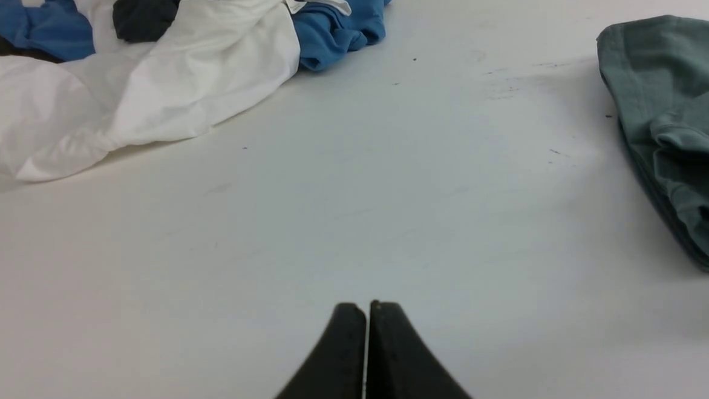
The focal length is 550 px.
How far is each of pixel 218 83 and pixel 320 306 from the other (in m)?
0.249

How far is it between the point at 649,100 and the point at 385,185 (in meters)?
0.192

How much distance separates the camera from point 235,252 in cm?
32.6

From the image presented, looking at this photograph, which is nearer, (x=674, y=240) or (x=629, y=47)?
(x=674, y=240)

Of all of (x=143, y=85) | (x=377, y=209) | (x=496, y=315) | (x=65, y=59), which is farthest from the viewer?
(x=65, y=59)

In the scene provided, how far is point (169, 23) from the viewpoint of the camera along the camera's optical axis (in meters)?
0.495

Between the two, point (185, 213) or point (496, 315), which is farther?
point (185, 213)

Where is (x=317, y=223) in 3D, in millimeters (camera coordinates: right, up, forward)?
(-23, -15, 339)

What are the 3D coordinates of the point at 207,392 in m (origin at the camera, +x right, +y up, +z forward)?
(-0.069, -0.090, 0.255)

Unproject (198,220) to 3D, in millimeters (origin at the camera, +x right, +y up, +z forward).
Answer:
(-101, -13, 352)

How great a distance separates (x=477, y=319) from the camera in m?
0.271

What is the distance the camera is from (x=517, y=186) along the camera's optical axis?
34.7 cm

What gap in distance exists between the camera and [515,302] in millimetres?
278

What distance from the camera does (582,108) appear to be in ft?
1.345

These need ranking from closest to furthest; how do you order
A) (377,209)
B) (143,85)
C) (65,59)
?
(377,209)
(143,85)
(65,59)

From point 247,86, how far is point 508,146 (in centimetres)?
22.1

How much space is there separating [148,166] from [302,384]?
35.9 cm

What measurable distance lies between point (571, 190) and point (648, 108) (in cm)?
9.2

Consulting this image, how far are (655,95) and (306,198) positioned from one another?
25.1cm

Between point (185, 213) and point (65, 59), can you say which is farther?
point (65, 59)

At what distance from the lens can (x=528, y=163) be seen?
0.365m

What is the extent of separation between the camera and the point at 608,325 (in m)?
0.263

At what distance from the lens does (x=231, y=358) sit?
26.8 centimetres
